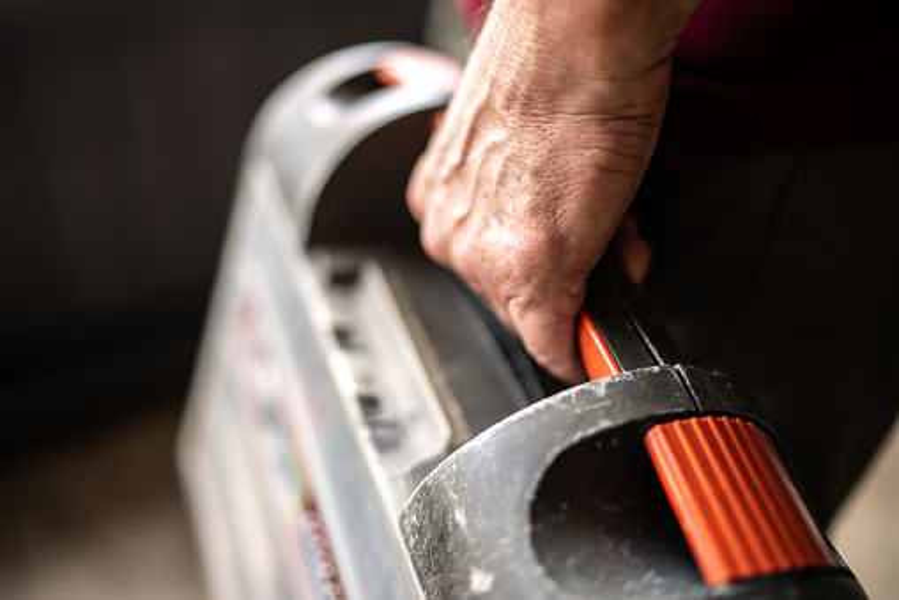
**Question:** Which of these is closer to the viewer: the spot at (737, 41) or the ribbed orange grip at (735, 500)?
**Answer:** the ribbed orange grip at (735, 500)

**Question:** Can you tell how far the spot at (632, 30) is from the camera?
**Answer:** 35 centimetres

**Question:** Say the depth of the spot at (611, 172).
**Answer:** 37 centimetres

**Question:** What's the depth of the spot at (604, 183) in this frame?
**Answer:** 37 centimetres

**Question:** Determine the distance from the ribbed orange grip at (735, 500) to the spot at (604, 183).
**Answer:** 10 centimetres

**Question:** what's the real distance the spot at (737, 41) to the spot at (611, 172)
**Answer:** 7 centimetres

